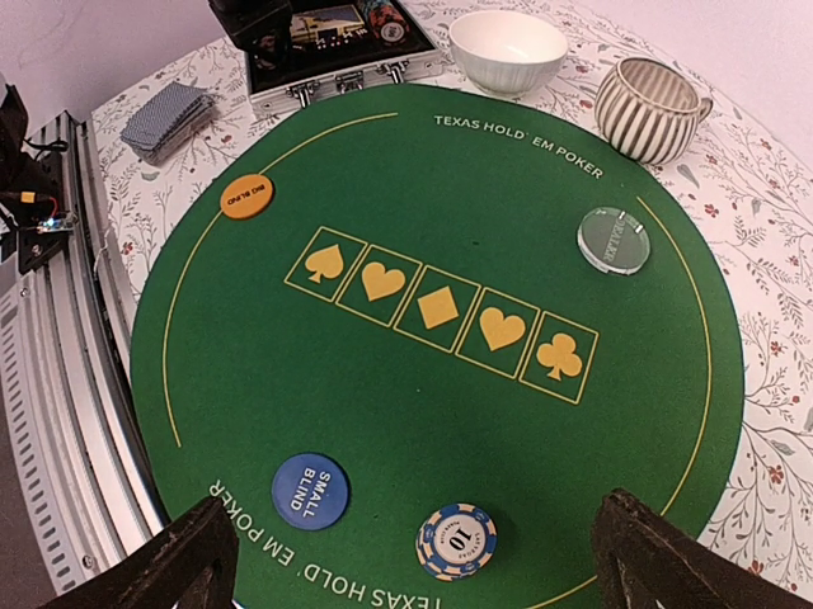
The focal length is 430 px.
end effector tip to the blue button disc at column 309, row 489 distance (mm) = 171
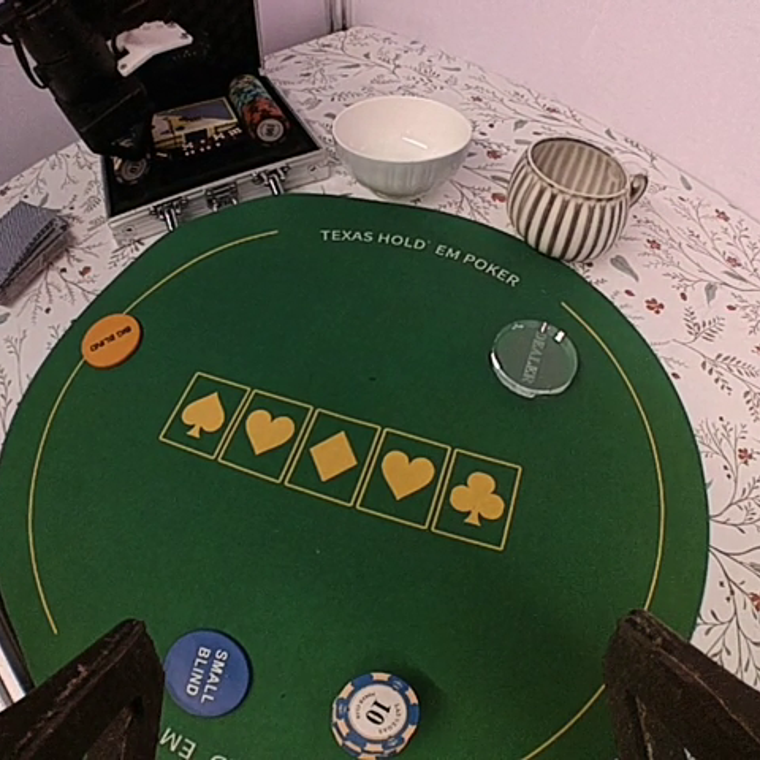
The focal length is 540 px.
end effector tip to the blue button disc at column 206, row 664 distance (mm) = 207
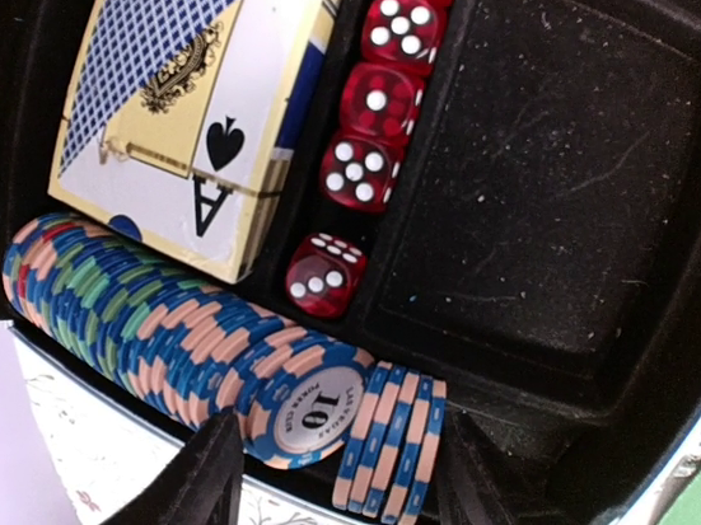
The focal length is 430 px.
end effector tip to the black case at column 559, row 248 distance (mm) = 70
